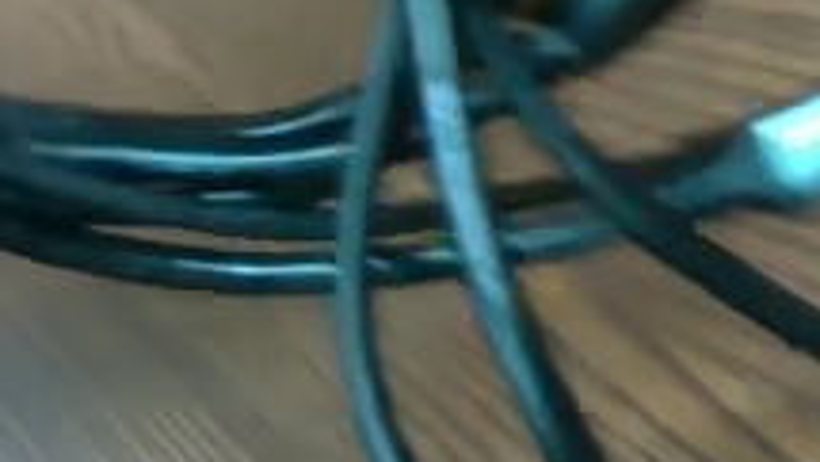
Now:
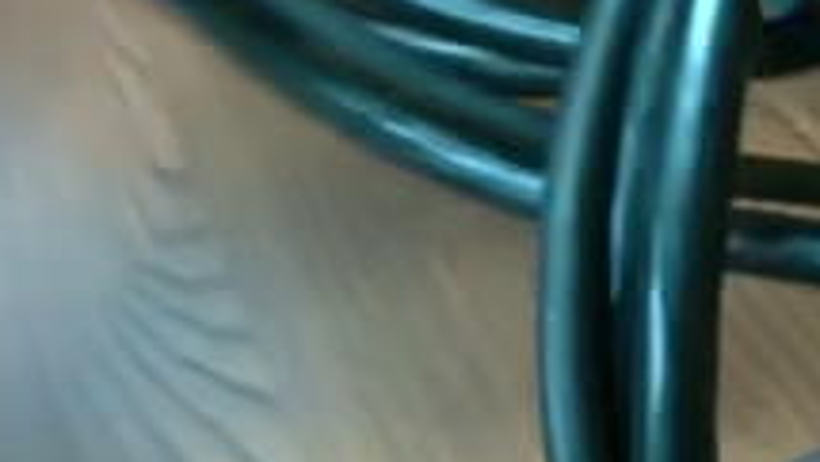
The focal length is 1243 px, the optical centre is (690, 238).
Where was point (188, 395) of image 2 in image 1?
out of view
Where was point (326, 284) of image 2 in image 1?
out of view
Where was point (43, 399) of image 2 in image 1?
out of view
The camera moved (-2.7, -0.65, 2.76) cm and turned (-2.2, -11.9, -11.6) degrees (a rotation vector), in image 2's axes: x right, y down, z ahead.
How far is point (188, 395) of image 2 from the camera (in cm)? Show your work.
Same point in image 1: out of view, so can't triangulate
Depth ~ 38.2 cm
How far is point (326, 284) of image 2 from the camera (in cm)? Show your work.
Same point in image 1: out of view, so can't triangulate
Depth ~ 37.5 cm
